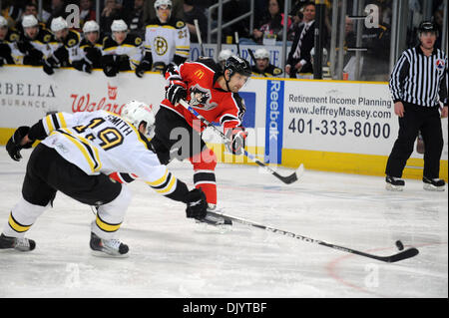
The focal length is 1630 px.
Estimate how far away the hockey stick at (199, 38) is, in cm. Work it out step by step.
Opposite edges: (195, 19), (202, 57)
Actual span ~ 39.9 cm
Span in the image = sqrt((202 - 195)**2 + (57 - 19)**2) = 39 px
Distance = focal length * actual span / span in the image = 1630 * 39.9 / 39 = 1667.6 cm
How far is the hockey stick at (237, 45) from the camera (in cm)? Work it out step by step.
Opposite edges: (235, 31), (238, 55)
Actual span ~ 25.3 cm
Span in the image = sqrt((238 - 235)**2 + (55 - 31)**2) = 24 px
Distance = focal length * actual span / span in the image = 1630 * 25.3 / 24 = 1718.3 cm
